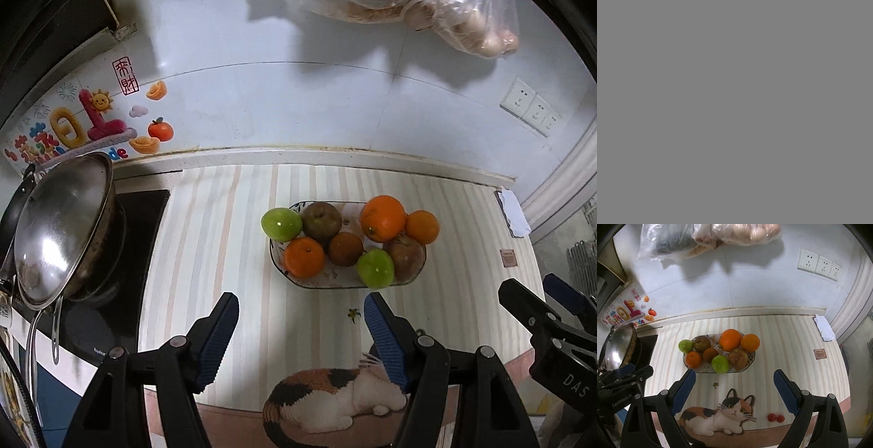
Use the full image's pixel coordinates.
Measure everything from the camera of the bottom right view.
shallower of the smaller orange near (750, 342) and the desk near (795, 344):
The smaller orange.
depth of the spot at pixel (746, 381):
34.7 centimeters.
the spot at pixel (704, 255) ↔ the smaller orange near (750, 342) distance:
33.4 centimeters.
